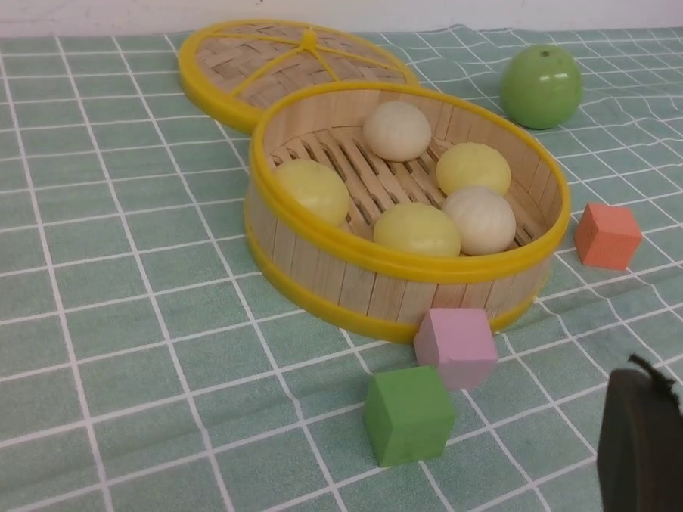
Does the steamer basket at [366, 286] exceed the width that fits between gripper fingers opened to 400 millimeters?
[1] No
[2] Yes
Answer: 1
To land on the steamer basket at [366, 286], should the yellow bun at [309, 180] move up or down on screen?
[1] up
[2] down
Answer: 2
